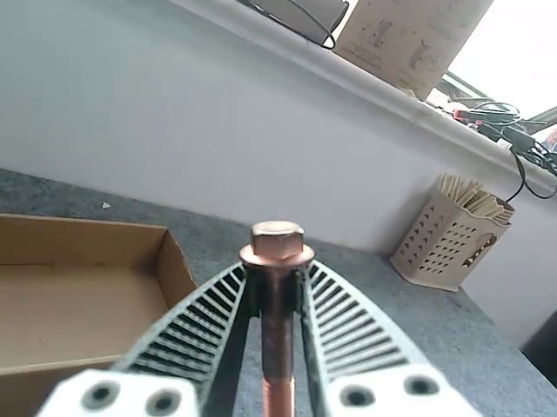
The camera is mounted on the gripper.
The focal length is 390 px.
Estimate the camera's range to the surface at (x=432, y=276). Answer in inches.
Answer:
27.1 in
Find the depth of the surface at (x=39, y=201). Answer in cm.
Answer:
41.2 cm
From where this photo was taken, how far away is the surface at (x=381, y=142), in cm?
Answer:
57.7 cm
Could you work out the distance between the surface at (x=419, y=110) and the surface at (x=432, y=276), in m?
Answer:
0.307 m
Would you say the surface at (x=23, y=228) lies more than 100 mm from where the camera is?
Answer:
yes
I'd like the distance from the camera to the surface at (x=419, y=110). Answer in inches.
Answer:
21.0 in
